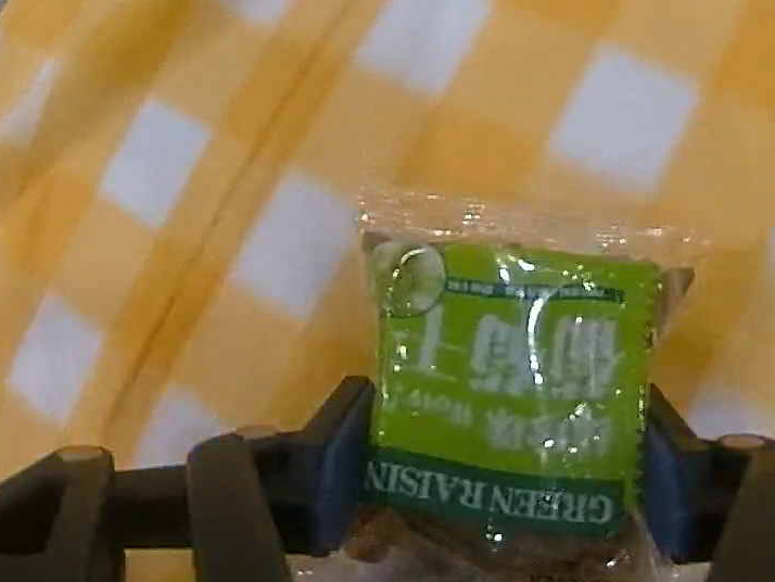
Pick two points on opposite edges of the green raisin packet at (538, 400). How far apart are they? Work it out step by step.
Real size: about 4.2 cm
Edge pixels: (375, 378), (645, 416)
Size in pixels = sqrt((645 - 375)^2 + (416 - 378)^2) = 273 px
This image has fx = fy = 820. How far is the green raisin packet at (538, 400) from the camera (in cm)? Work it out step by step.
Distance from the camera = focal length * real size / size in pixels = 820 * 4.2 / 273 = 12.6 cm
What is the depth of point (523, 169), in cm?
18.6
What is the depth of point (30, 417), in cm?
19.1
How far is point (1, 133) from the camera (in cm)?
21.4
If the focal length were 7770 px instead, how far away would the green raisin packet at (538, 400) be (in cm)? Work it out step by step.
Distance from the camera = focal length * real size / size in pixels = 7770 * 4.2 / 273 = 119.5 cm
